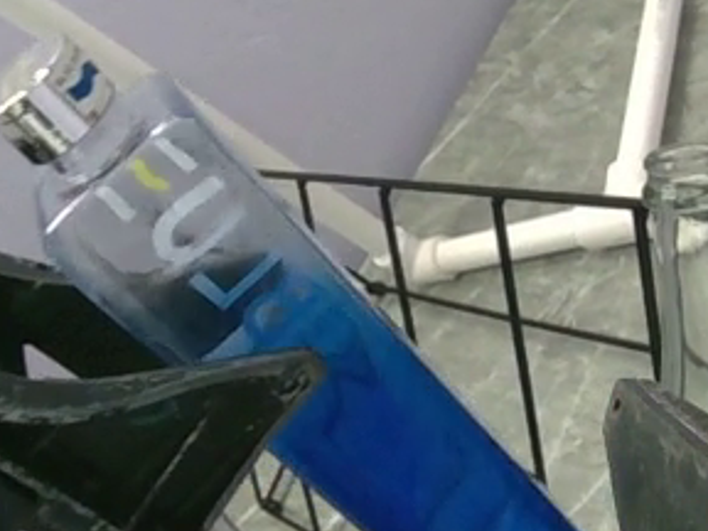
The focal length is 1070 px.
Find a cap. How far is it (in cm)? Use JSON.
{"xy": [47, 102], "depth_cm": 30.3}
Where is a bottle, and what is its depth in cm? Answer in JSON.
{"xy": [178, 242], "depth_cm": 31.6}
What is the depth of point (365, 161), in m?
0.90
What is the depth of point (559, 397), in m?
0.68
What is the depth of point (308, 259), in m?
0.34
